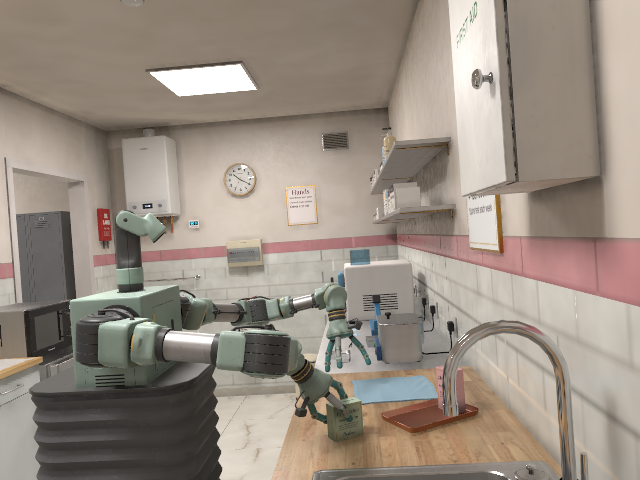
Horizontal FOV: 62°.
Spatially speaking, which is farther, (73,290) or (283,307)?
(73,290)

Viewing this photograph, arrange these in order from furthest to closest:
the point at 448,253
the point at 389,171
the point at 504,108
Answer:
the point at 389,171 > the point at 448,253 > the point at 504,108

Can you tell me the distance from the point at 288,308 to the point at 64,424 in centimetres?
81.0

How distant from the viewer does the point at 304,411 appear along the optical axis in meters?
1.30

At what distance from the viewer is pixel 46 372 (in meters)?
2.87

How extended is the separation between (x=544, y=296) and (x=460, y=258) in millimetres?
892

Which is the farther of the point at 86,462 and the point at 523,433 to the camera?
the point at 523,433

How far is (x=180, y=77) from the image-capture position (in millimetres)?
3524

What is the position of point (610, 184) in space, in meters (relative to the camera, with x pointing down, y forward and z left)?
(-0.087, 0.841, -0.455)

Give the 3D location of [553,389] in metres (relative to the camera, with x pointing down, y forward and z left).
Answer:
(0.321, 1.154, -0.502)

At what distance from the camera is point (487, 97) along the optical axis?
953 mm

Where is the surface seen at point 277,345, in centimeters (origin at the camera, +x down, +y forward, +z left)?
(20.2, 102.9, 8.1)

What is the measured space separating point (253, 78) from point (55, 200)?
2568 mm

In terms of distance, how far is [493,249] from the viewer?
1520 millimetres

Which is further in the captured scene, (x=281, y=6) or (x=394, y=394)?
(x=281, y=6)

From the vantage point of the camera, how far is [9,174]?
3538 mm

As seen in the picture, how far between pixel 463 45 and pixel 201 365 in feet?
3.20

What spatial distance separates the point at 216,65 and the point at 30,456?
7.912 feet

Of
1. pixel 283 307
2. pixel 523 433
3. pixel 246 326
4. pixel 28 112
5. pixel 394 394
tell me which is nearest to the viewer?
pixel 246 326

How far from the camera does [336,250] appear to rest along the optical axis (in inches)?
193.85

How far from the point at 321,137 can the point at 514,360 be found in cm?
374.2

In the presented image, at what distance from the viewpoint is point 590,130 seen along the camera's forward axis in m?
0.87

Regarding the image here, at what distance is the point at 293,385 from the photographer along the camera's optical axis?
4.95 metres
